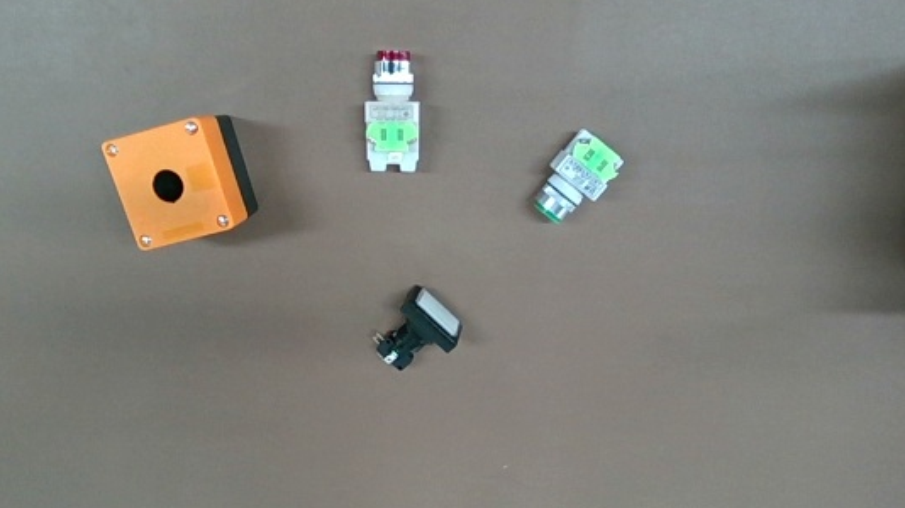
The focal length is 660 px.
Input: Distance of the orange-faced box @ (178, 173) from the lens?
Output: Around 43.4 centimeters
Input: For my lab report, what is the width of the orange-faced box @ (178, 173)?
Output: Around 8.8 centimeters
